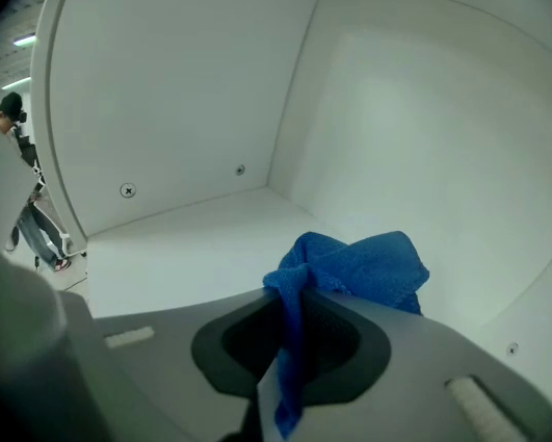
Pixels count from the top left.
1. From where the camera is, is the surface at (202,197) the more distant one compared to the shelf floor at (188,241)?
Yes
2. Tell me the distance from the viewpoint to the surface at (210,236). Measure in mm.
151 mm
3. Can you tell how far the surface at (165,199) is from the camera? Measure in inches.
6.0 in
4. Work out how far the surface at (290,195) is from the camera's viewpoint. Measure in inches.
8.8 in
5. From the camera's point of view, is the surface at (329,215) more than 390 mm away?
No
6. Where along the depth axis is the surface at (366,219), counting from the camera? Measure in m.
0.158 m
